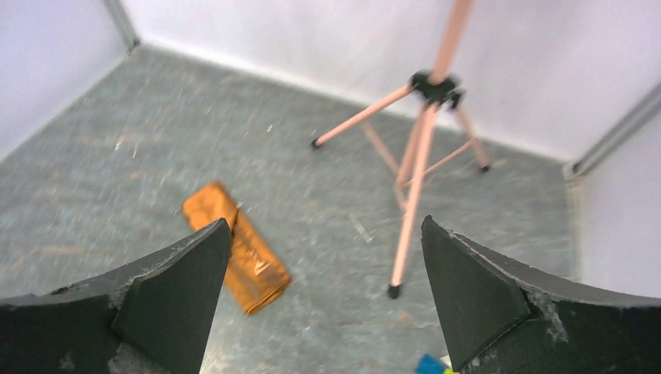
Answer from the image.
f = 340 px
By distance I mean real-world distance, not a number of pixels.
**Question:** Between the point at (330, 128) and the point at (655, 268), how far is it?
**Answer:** ~0.588 meters

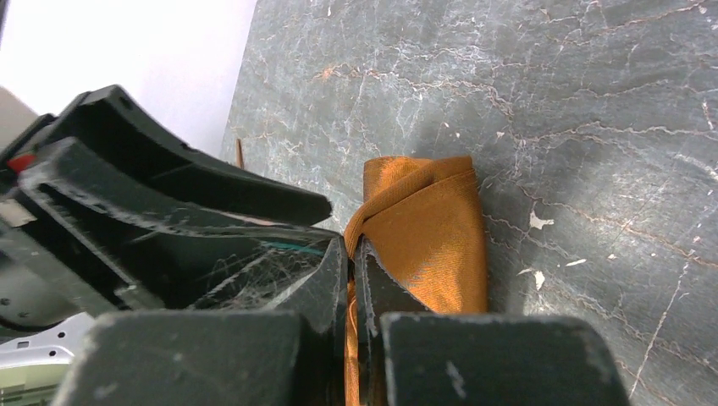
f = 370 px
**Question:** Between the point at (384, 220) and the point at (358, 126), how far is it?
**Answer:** ~0.148 meters

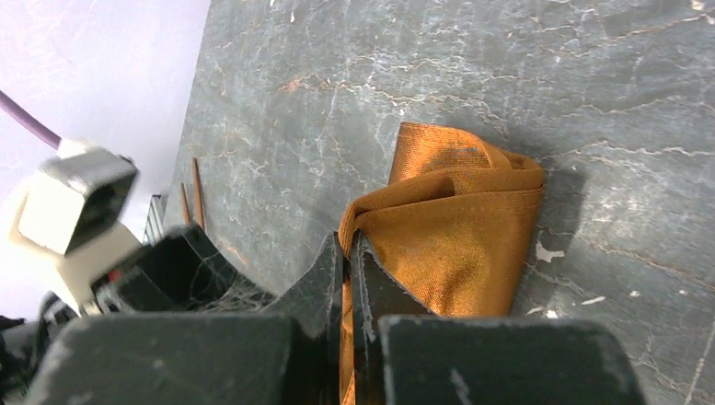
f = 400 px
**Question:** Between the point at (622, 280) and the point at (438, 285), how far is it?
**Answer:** ~0.066 meters

